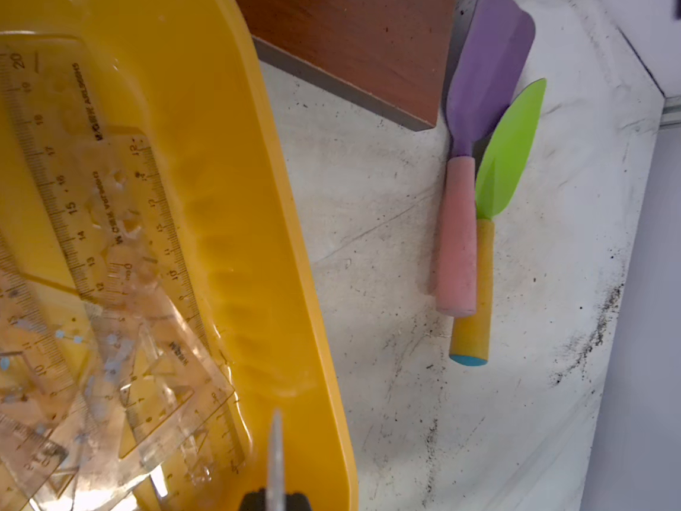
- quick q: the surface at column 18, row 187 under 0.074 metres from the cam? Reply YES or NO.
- NO
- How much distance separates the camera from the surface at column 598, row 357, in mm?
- 583 millimetres
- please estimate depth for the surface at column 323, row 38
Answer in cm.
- 20.6 centimetres
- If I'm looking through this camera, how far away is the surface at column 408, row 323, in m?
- 0.294 metres
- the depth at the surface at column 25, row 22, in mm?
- 129 millimetres
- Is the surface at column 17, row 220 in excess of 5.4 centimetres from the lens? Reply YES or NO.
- YES
